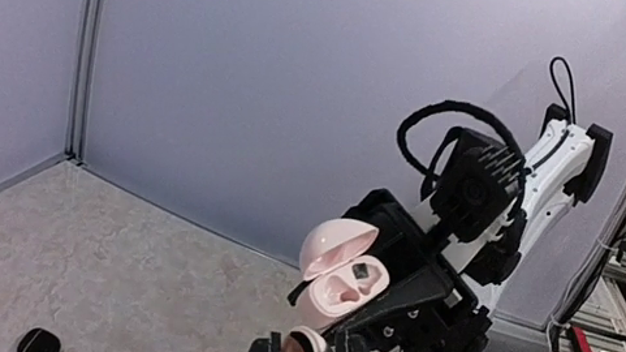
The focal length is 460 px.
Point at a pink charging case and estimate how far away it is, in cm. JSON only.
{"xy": [346, 277], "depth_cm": 20.3}
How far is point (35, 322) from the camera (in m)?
0.477
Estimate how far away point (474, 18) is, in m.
0.641
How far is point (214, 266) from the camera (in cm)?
69.7
